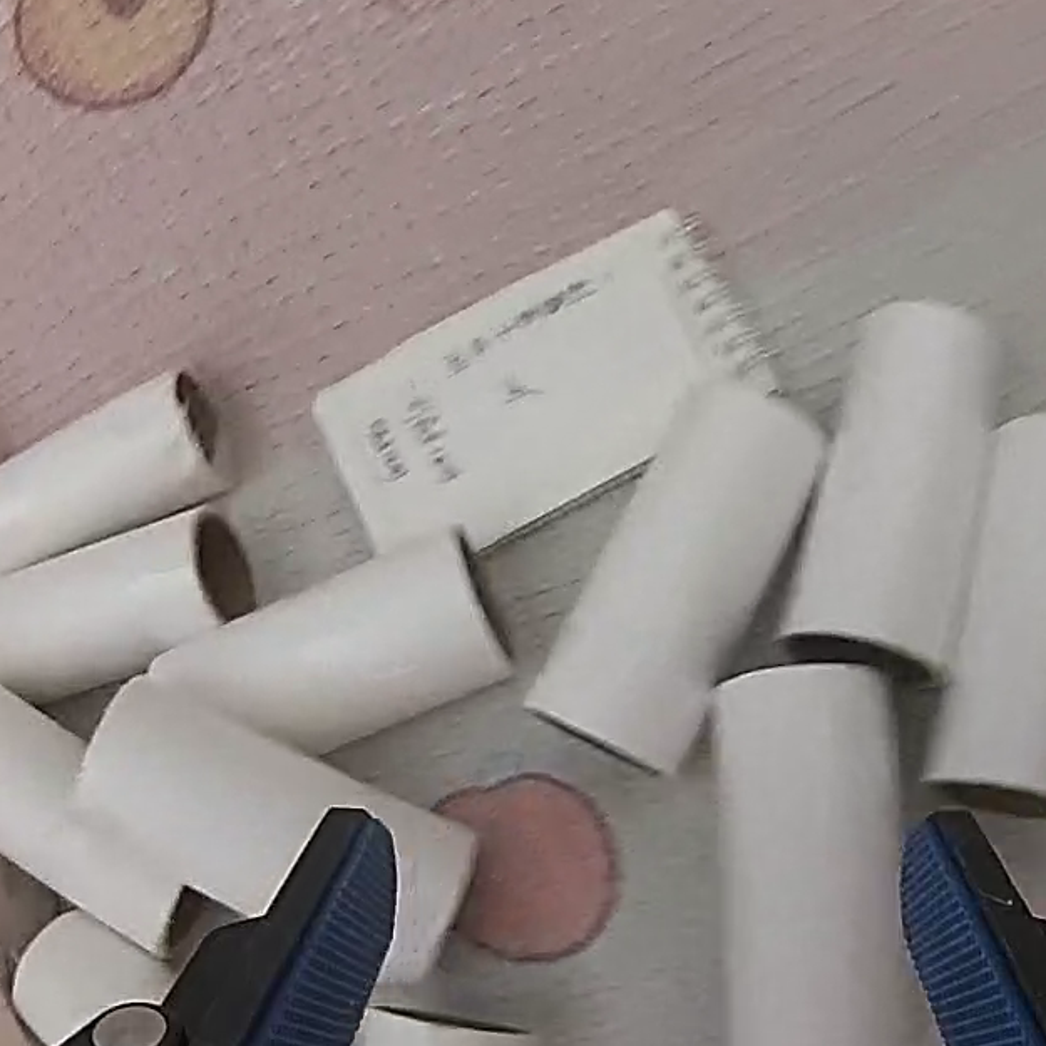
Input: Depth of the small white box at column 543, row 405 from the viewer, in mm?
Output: 320 mm
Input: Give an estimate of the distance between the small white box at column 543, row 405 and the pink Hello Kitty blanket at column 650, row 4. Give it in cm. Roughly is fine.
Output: 14 cm
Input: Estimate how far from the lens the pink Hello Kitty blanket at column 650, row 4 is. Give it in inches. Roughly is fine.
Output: 12 in
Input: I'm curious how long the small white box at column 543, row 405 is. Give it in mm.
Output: 139 mm
